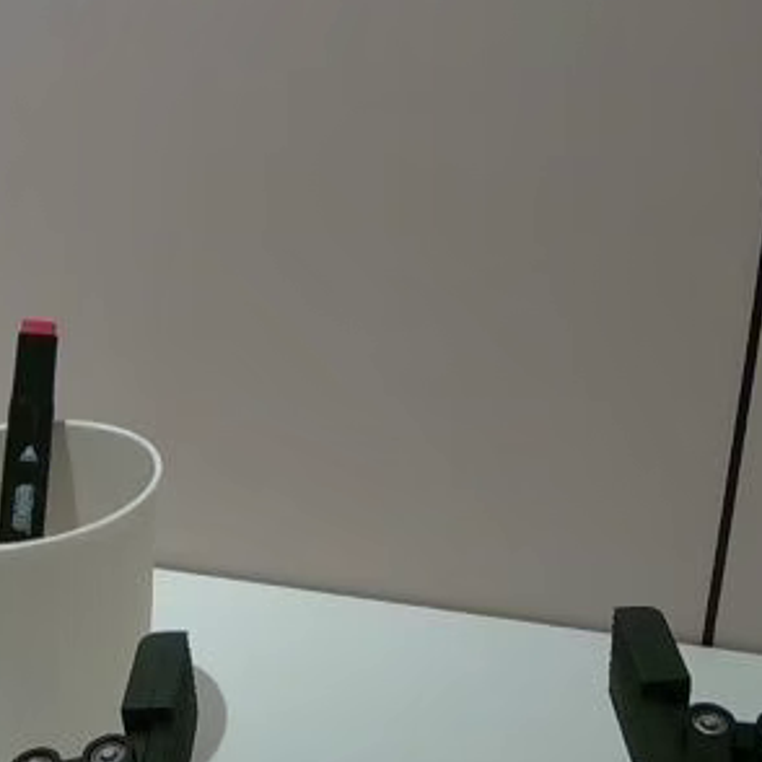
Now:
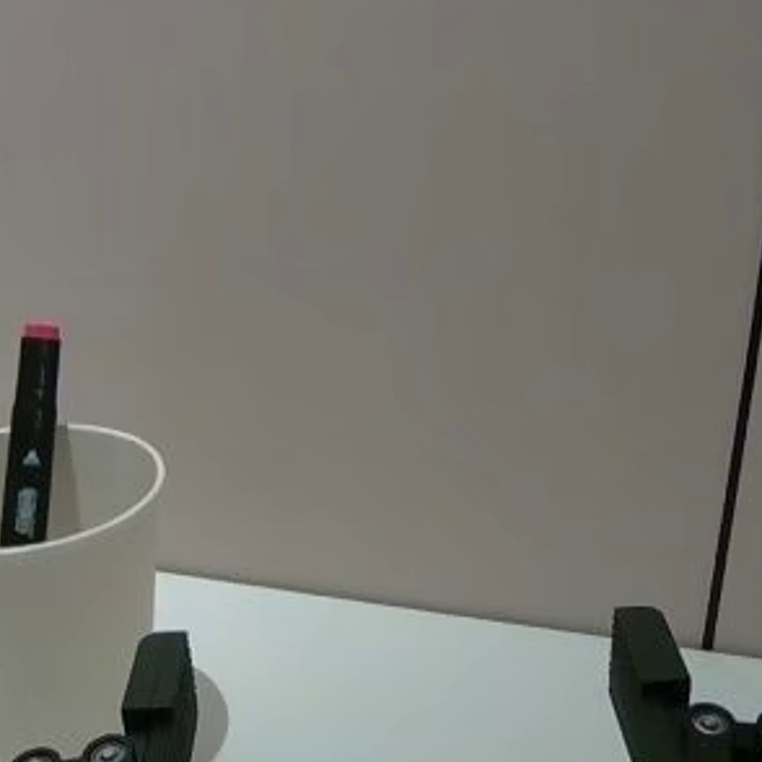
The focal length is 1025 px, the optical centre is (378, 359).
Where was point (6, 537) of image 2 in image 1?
[3, 534]
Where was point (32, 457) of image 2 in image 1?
[29, 453]
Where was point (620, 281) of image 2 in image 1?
[619, 276]
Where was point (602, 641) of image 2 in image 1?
[601, 639]
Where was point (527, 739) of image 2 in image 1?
[526, 736]
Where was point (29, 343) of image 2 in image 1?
[27, 339]
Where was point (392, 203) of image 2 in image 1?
[390, 198]
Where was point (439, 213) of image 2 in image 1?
[437, 208]
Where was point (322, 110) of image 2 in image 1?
[319, 105]
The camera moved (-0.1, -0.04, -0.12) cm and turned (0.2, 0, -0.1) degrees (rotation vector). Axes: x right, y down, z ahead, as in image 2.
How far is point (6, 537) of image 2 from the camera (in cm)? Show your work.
In image 1: (3, 534)
Lens distortion: small
Without the rotation = (3, 534) rotated by (-0.2, 0, 0.1) degrees = (2, 537)
Disparity in x = 2 - 6 = -4 px, too small to triangulate
Depth by eye ~ 34.4 cm
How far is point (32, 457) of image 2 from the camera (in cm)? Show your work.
In image 1: (29, 453)
Lens distortion: small
Without the rotation = (29, 453) rotated by (-0.2, 0, 0.1) degrees = (29, 456)
Disparity in x = 29 - 32 = -3 px, too small to triangulate
Depth by eye ~ 34.8 cm
